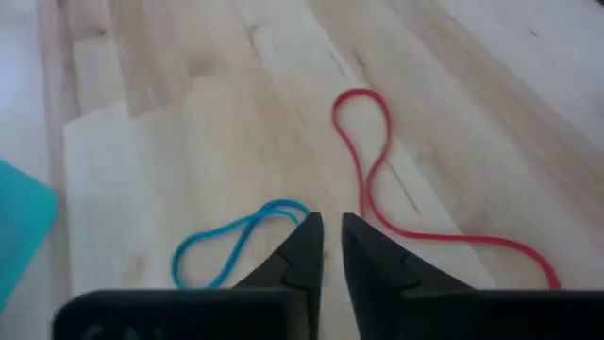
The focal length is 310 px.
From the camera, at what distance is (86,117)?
193 mm

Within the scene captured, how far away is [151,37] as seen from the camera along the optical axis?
215mm

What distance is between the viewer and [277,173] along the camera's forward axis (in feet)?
0.51

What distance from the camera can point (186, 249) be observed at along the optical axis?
0.15 metres

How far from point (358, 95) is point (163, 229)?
124 millimetres

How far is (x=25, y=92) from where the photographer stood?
211 millimetres

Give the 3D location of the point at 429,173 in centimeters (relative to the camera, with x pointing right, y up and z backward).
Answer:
(5.9, 0.0, -14.4)

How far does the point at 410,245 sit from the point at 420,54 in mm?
109

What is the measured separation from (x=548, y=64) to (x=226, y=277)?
0.20 m

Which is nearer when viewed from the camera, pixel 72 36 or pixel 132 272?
pixel 132 272

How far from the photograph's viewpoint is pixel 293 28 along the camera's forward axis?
197 mm

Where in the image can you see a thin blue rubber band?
(231, 244)

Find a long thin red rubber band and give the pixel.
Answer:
[370,179]

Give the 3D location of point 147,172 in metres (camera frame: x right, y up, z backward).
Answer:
(-0.087, 0.000, -0.168)

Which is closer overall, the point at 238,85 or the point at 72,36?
the point at 238,85

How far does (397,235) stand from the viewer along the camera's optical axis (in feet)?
0.44

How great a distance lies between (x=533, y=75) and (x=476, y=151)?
0.187ft

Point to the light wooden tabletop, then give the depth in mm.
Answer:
(189, 113), 181 mm

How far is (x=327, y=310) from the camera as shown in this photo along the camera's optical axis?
0.13 m

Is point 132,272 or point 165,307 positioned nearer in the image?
point 165,307
